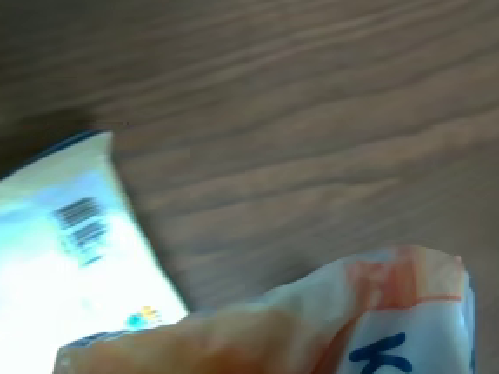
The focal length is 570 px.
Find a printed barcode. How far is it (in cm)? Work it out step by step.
Location: (80, 214)
Edge pixels: (75, 203), (98, 257)
Span in pixels = sqrt((98 - 75)^2 + (257 - 203)^2) = 59 px
Real span ≈ 2.2 cm
Depth = focal length * real span / span in pixels = 570 * 2.2 / 59 = 21.3 cm
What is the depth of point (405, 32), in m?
0.303
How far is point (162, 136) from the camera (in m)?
0.265
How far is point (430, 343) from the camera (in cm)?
6.8
